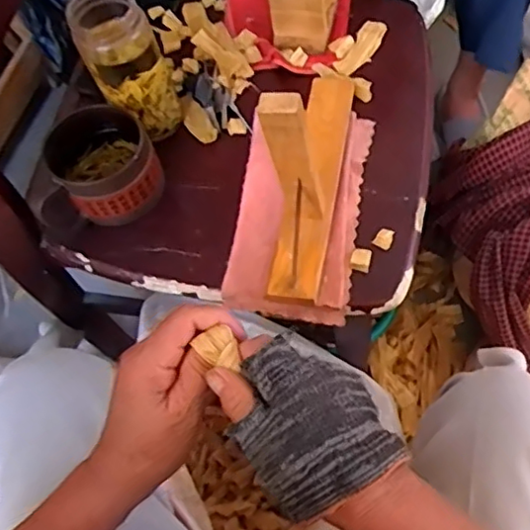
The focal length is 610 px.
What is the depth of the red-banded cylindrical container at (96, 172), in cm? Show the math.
Edges: (73, 112), (134, 220)
Real span ≈ 12.5 cm
Apparent span = √((134 - 73)² + (220 - 112)²) = 124 px
Distance from the camera = focal length × real span / apparent span = 610 × 12.5 / 124 = 61.5 cm
